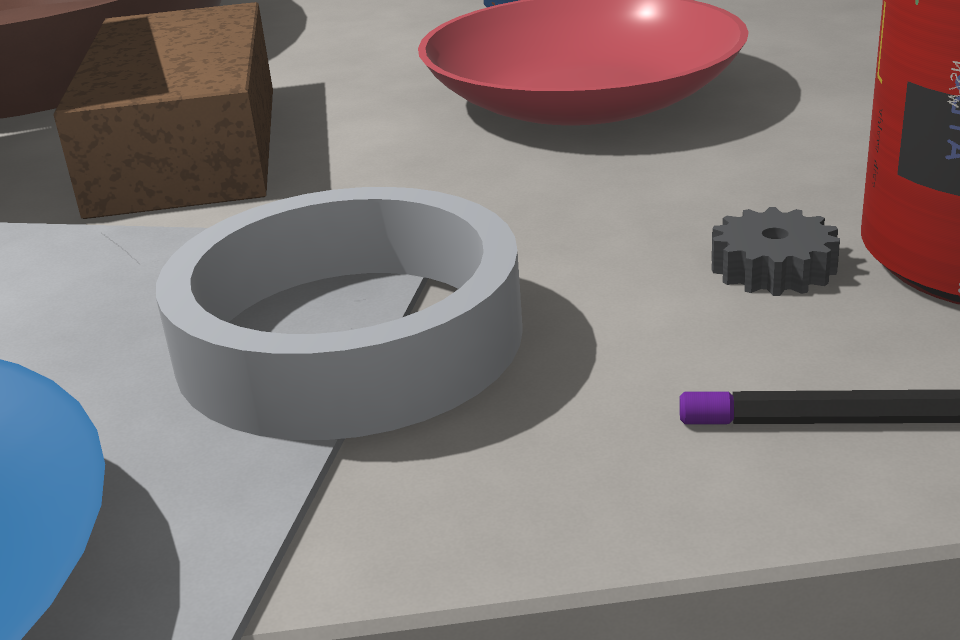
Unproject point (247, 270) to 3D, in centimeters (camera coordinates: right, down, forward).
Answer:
(-6.6, -1.4, 33.3)

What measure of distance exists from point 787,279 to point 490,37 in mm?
225

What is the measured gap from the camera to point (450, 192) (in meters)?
0.41

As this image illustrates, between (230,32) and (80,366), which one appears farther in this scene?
(230,32)

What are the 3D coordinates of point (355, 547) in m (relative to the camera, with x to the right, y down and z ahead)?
(-0.026, 0.048, 0.248)

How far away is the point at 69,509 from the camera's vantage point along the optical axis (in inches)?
9.05

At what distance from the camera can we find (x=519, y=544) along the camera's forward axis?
244 mm

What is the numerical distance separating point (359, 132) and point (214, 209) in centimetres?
8.0

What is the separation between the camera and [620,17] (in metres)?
0.51

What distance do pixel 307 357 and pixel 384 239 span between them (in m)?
0.09

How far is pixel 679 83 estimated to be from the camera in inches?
16.47

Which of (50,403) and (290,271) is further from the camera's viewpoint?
(290,271)

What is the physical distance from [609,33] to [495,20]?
1.97 inches

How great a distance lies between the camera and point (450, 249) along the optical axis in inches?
13.11

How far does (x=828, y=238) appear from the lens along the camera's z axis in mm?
331

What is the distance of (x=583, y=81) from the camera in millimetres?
484

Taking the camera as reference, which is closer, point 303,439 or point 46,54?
point 303,439
